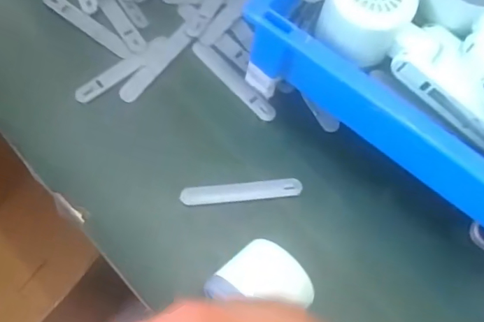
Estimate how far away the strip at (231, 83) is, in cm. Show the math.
Endpoints: (195, 42), (272, 119)
True span ≈ 9.2 cm
Span in the image = sqrt((272 - 195)^2 + (119 - 42)^2) = 109 px
Focal length ≈ 480 px
Distance = focal length * true span / span in the image = 480 * 9.2 / 109 = 40.5 cm
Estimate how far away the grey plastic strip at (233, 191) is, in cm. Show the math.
Endpoints: (179, 198), (303, 187)
True span ≈ 9.7 cm
Span in the image = sqrt((303 - 179)^2 + (198 - 187)^2) = 124 px
Distance = focal length * true span / span in the image = 480 * 9.7 / 124 = 37.5 cm
